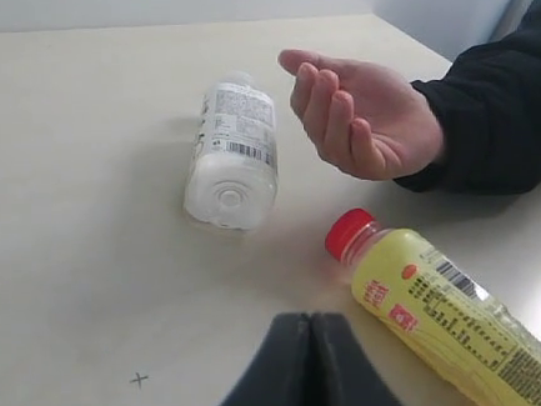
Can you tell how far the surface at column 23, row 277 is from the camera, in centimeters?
Roughly 37.3cm
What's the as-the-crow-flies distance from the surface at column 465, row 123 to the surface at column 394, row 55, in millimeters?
Roughly 411mm
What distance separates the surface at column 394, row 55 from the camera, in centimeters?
Roughly 87.6cm
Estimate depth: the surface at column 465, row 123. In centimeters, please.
Roughly 49.2cm
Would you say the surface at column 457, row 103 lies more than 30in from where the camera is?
Nope
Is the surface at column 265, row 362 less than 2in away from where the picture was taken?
Nope
